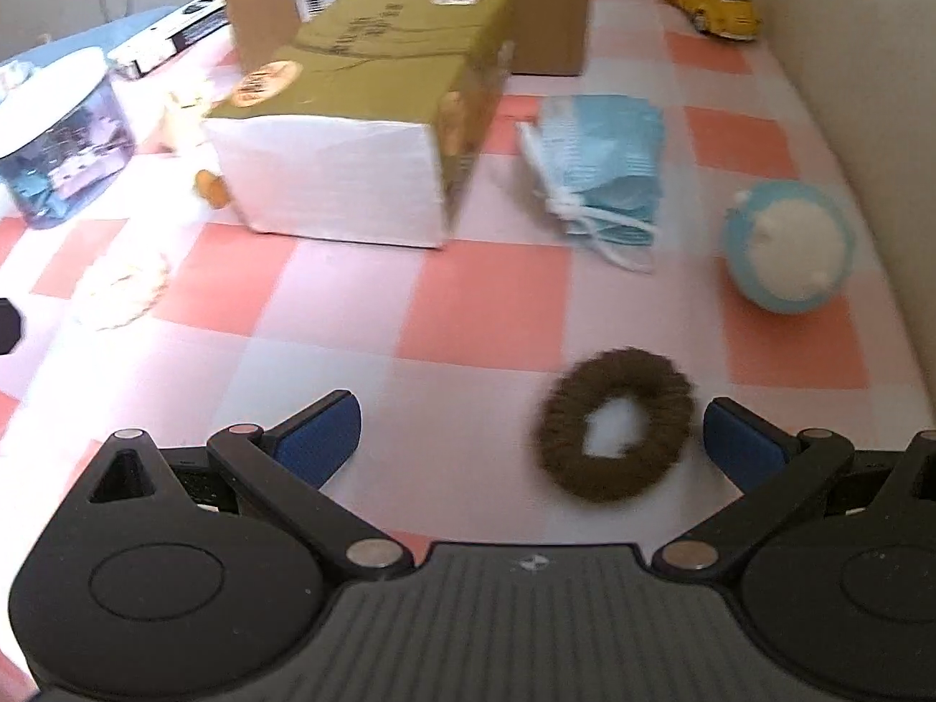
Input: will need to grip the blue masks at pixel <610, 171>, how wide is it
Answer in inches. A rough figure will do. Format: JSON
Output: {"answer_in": 2}
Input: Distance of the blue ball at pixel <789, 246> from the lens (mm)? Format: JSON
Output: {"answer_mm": 155}
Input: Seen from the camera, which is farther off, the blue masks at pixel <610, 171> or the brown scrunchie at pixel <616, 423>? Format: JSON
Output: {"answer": "blue masks"}
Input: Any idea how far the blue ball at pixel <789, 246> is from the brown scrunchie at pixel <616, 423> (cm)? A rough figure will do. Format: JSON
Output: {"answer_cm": 8}
